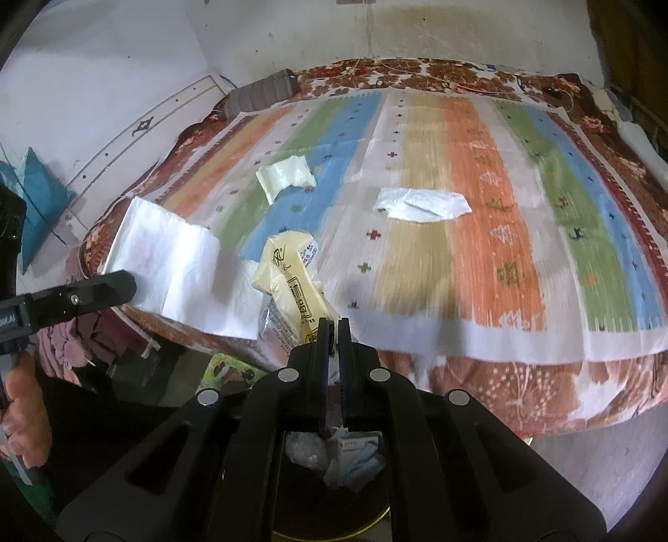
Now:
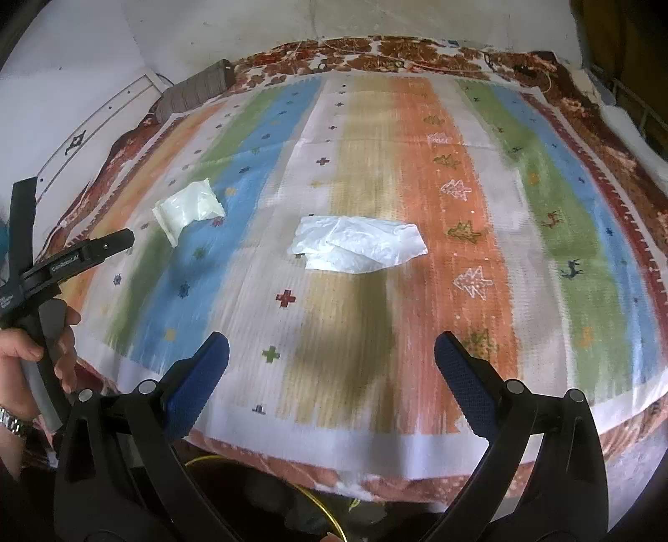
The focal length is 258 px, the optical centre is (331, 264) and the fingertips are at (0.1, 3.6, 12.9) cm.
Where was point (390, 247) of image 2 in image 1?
[446, 207]
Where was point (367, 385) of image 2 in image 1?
[436, 285]
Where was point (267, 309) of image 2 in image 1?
[360, 241]
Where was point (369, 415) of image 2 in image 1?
[438, 306]
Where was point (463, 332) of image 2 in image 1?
[498, 263]
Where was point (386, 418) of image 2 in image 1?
[450, 309]
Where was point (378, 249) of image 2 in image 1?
[438, 207]
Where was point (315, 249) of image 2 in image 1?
[394, 206]
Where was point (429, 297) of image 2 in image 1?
[474, 240]
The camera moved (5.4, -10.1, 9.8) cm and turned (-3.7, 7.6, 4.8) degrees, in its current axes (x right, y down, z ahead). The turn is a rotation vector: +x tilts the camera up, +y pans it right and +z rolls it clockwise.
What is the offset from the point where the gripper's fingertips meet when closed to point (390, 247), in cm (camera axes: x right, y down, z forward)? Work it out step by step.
Match in image 1: (446, 207)
Lens distortion: too large to triangulate
Depth ≈ 25.8 cm
Right of the camera ≈ 6.1 cm
Down from the camera ≈ -1.7 cm
From the fingertips = (right, down, depth) - fingertips = (6.1, -1.7, 25.8) - (0.1, 3.6, 12.9) = (6.0, -5.3, 12.9) cm
Between the fingers? no
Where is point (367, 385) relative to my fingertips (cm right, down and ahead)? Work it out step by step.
Match in image 1: (436, 285)
Lens distortion: too large to triangulate
Depth ≈ 19.4 cm
Right of the camera ≈ 3.0 cm
Down from the camera ≈ 10.0 cm
From the fingertips = (right, down, depth) - fingertips = (3.0, 10.0, 19.4) - (0.1, 3.6, 12.9) = (2.9, 6.4, 6.5) cm
Between the fingers? no
